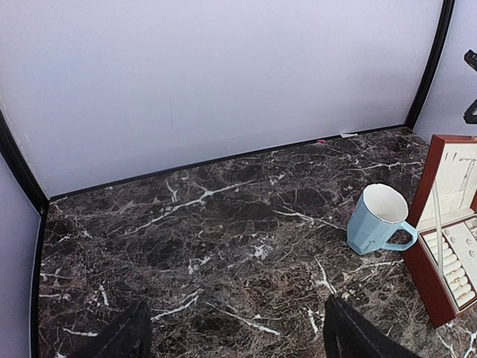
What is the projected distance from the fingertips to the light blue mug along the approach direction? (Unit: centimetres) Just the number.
22.9
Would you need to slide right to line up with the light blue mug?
Yes.
